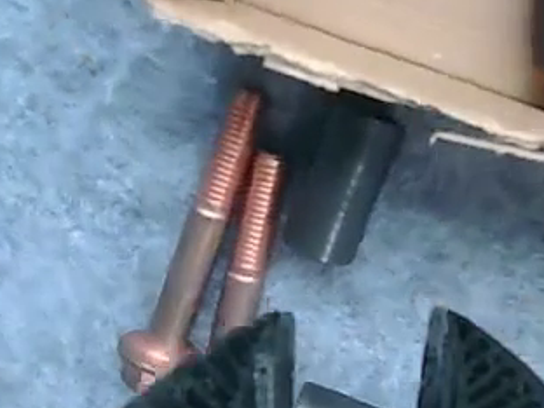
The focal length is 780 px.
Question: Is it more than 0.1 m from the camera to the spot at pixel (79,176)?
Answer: yes

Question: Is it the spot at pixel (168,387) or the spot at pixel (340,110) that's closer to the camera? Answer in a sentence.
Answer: In the depth comparison of the spot at pixel (168,387) and the spot at pixel (340,110), the closer one is the spot at pixel (168,387).

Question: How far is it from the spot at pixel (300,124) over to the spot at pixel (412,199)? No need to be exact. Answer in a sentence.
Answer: Measured in 3D, the distance from the spot at pixel (300,124) to the spot at pixel (412,199) is 0.03 m.

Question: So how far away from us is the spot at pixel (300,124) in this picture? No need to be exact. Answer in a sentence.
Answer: In camera coordinates, the spot at pixel (300,124) has a depth of 0.18 m.

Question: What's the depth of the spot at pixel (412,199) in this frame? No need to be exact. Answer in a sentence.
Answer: Measured from the camera, the spot at pixel (412,199) is 0.18 m away.

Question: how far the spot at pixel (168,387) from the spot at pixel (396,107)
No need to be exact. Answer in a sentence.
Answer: The spot at pixel (168,387) and the spot at pixel (396,107) are 0.10 m apart.

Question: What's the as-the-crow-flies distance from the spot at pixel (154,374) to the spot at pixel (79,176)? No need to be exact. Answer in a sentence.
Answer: The spot at pixel (154,374) and the spot at pixel (79,176) sit about 0.05 m from each other.

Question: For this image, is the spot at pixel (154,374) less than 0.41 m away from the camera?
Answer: yes

